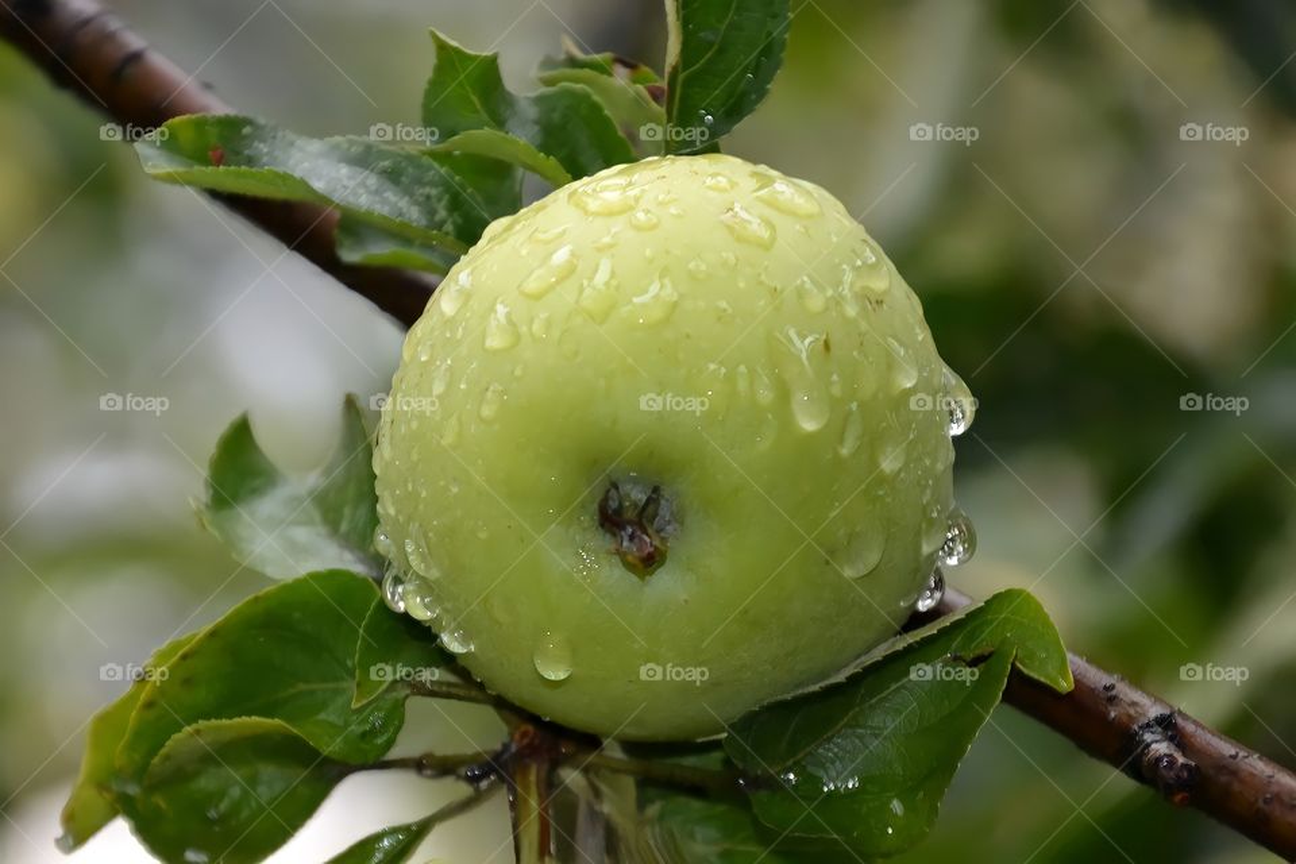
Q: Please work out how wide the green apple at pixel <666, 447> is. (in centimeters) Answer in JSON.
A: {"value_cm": 6.4}
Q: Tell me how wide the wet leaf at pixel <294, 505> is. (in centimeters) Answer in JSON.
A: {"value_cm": 2.5}
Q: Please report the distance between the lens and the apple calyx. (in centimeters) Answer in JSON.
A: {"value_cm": 21.8}
